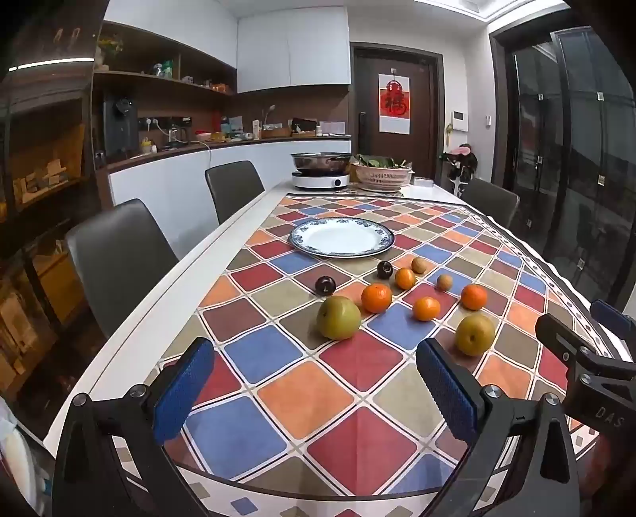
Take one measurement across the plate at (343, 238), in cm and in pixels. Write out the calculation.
Physical size ≈ 21.6 cm
Edge pixels: (289, 237), (394, 237)
Size in pixels = 394 − 289 = 105 px
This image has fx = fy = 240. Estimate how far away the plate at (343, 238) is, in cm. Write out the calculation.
Depth = focal length × physical size ÷ size in pixels = 240 × 21.6 ÷ 105 = 49.4 cm
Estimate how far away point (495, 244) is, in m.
0.495
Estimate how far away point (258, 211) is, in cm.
71.3
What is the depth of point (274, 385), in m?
0.213
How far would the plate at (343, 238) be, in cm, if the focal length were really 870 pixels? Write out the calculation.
Depth = focal length × physical size ÷ size in pixels = 870 × 21.6 ÷ 105 = 179.0 cm
